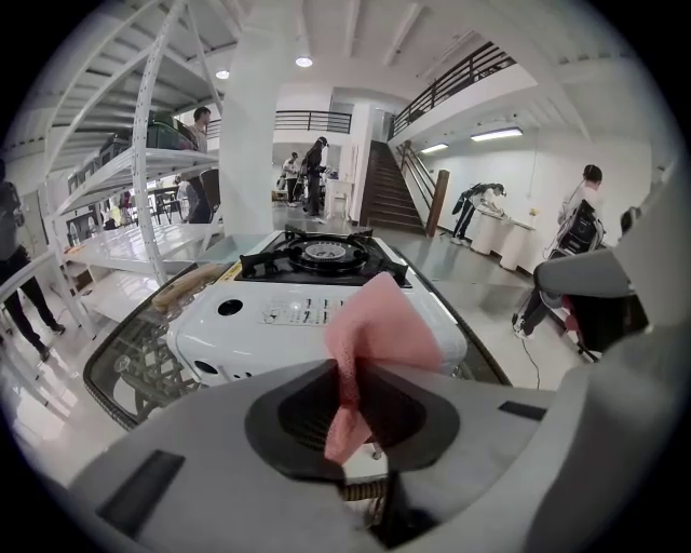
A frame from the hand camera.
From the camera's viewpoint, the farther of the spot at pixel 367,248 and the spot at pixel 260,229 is the spot at pixel 260,229.
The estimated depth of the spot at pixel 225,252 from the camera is 39.8 centimetres.
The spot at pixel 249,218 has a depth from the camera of 79.2 centimetres.
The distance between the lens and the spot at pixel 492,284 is 146.6 centimetres.
